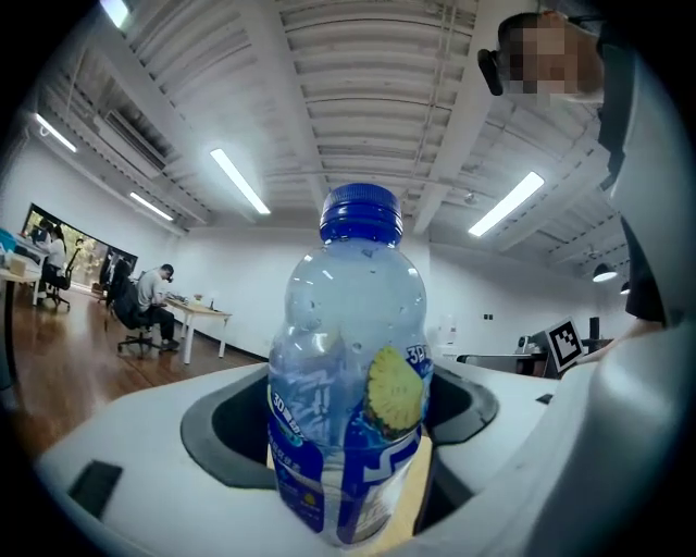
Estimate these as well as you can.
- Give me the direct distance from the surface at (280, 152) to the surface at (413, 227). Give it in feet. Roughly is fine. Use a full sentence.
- The real-world distance between the surface at (280, 152) and the surface at (413, 227) is approximately 8 ft.
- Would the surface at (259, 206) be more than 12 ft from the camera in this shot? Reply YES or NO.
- NO
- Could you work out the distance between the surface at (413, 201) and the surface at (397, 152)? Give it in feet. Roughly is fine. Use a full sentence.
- The segment joining the surface at (413, 201) and the surface at (397, 152) has a length of 3 ft.
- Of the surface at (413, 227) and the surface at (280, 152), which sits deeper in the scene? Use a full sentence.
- Between the surface at (280, 152) and the surface at (413, 227), the one that lies farther from the camera is the surface at (413, 227).
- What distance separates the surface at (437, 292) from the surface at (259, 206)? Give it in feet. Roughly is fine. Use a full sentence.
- The vector from the surface at (437, 292) to the surface at (259, 206) has a length of 10 ft.
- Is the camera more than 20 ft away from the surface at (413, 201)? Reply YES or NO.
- NO
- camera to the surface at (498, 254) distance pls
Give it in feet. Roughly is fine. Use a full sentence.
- The surface at (498, 254) appears at a camera distance of 8 ft.
